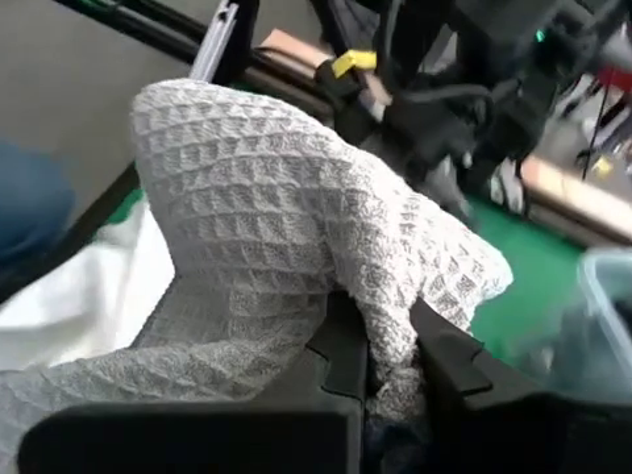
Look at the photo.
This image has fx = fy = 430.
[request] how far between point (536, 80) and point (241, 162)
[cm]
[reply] Approximately 34.5 centimeters.
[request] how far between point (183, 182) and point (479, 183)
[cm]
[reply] Approximately 53.5 centimeters.
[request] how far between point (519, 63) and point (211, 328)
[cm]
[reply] Approximately 27.8 centimeters.
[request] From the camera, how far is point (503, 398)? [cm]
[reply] Approximately 5.7 centimeters.
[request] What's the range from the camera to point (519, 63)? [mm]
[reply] Approximately 285 millimeters.
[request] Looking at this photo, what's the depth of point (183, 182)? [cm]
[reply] Approximately 11.3 centimeters.
